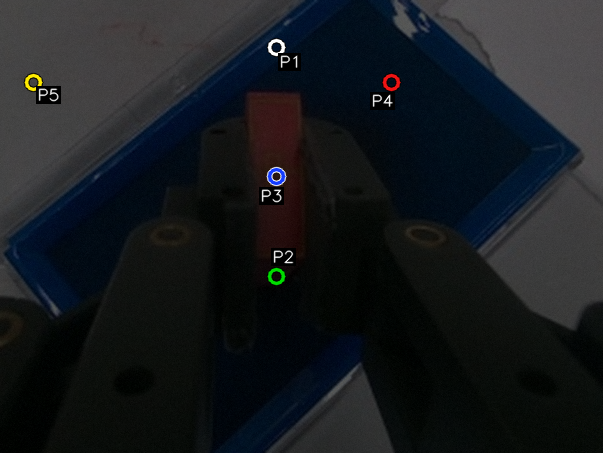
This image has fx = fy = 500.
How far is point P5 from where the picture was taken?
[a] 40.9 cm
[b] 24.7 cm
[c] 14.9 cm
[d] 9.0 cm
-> c
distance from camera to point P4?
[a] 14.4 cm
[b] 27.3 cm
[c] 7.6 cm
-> a
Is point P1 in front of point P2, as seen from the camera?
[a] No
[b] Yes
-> a
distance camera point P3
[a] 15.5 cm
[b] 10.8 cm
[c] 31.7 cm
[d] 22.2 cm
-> b
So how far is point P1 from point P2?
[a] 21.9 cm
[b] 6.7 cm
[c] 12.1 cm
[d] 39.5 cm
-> b
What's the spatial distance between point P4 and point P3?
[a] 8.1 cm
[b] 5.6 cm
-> b
